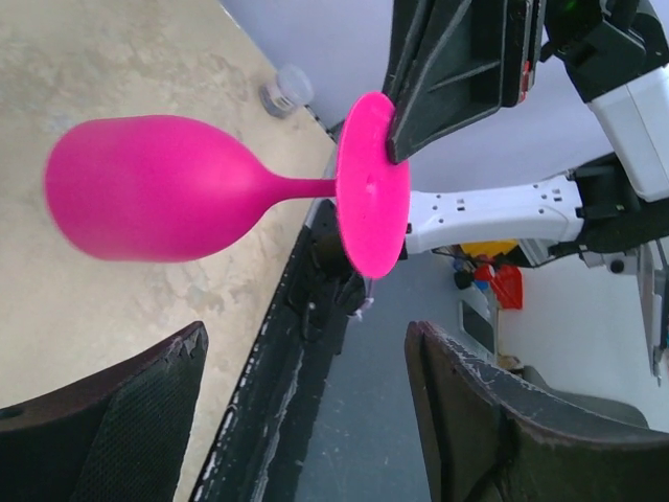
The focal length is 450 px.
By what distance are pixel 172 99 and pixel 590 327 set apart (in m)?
2.816

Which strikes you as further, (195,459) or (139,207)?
(195,459)

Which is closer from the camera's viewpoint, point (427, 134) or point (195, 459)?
point (427, 134)

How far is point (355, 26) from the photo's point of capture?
2.235 feet

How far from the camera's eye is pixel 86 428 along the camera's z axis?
7.6 cm

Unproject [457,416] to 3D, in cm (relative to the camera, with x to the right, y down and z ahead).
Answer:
(2.9, 3.9, 10.6)

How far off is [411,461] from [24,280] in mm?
538

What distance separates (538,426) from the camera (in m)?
0.068

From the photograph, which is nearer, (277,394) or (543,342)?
(277,394)

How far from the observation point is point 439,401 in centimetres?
12.2

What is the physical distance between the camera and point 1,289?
336 millimetres

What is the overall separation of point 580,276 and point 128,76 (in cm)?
305.9

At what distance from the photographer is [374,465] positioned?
1.908 ft

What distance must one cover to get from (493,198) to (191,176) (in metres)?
0.389

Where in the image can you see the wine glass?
(151, 188)

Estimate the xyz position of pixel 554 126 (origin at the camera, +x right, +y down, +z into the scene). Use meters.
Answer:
(0.355, -0.201, 0.718)

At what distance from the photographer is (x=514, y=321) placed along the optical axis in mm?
3024

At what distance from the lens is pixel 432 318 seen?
826mm
